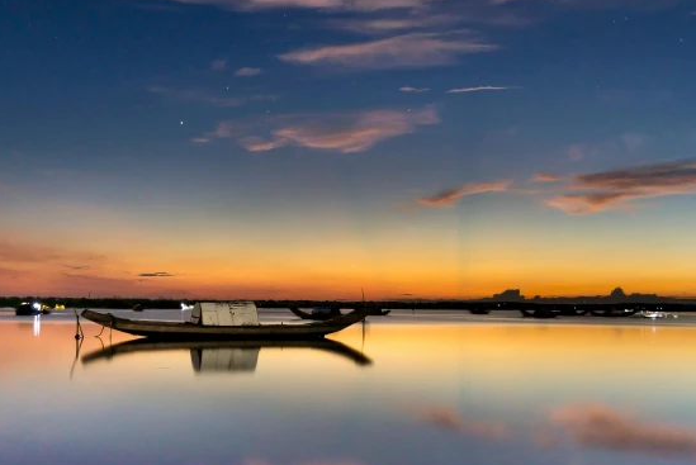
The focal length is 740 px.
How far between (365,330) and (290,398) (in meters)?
50.4

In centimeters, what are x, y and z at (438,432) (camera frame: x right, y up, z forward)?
(194, -432, 1577)

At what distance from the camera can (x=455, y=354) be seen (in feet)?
128

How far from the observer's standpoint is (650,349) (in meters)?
44.9

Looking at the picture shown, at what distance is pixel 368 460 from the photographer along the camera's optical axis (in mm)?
12648

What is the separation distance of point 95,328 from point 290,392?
49418 millimetres

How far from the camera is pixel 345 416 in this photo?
1777 centimetres

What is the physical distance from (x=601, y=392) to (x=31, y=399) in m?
17.0

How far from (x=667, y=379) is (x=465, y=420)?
13556 mm

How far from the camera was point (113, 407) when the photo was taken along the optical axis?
730 inches

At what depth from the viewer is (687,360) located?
36647 millimetres

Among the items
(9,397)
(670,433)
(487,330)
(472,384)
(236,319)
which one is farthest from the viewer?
(487,330)

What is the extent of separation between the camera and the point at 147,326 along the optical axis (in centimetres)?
4350

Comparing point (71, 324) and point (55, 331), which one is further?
point (71, 324)

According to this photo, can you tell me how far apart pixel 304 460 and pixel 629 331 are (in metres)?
67.1

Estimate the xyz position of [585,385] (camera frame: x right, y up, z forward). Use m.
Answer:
(8.04, -5.23, 25.04)

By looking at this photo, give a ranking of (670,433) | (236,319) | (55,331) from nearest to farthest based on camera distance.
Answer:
(670,433), (236,319), (55,331)

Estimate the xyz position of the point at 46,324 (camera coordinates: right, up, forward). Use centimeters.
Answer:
(-3150, -970, 7593)

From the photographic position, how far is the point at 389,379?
26376 mm

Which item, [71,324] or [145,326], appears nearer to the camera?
[145,326]

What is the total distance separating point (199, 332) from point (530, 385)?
22051 millimetres

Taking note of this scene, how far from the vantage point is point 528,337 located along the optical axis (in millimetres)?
57488

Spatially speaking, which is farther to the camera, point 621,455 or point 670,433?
point 670,433
